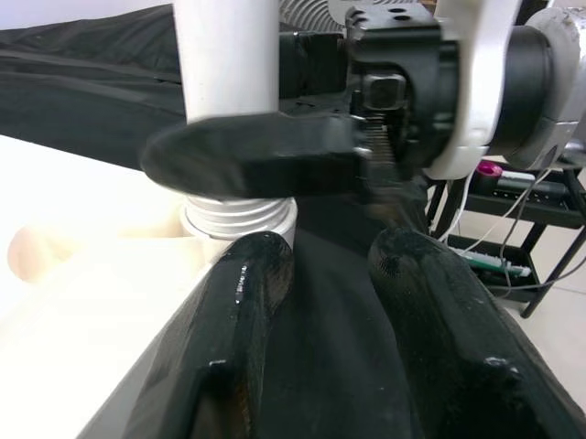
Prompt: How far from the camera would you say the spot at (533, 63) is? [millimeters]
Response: Estimated at 118 millimeters.

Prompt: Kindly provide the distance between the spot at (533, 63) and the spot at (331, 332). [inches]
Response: About 6.4 inches apart.

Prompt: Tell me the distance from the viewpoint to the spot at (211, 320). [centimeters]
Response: Depth: 6.1 centimeters.

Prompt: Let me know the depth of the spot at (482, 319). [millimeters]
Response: That's 60 millimeters.

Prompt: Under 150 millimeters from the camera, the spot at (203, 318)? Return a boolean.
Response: true

